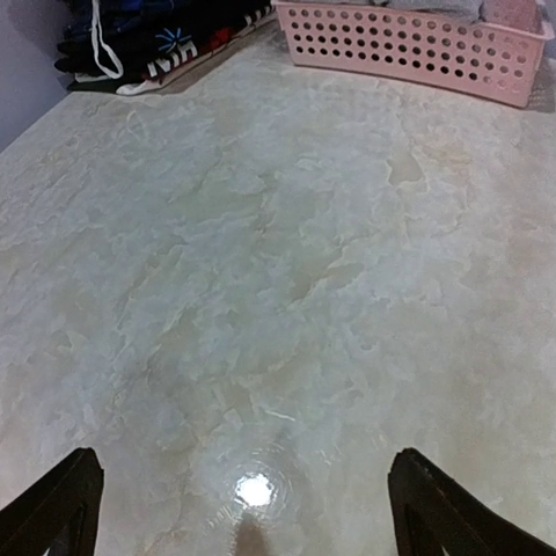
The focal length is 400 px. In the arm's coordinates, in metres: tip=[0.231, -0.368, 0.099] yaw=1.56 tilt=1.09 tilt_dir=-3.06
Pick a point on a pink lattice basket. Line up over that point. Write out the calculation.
Pink lattice basket: pixel (490, 60)
Where the gripper would land: (283, 501)
Gap right in the picture ≈ 0.225 m
Gap up in the picture ≈ 0.313 m
Picture right, in the arm's axes = (cos(yaw), sin(yaw)) = (cos(1.56), sin(1.56)) = (0.011, 1.000)
Picture up, in the arm's axes = (-sin(yaw), cos(yaw)) = (-1.000, 0.011)
Move = gap right × picture right + gap up × picture up = 0.225 × (0.011, 1.000) + 0.313 × (-1.000, 0.011) = (-0.311, 0.228) m
New position = tip + move = (0.231, -0.368) + (-0.311, 0.228) = (-0.080, -0.140) m
Distance to move = √((-0.311)² + 0.228²) = 0.386 m
Lined up to begin with (within 0.02 m)? 0.386 ≥ 0.02, so no
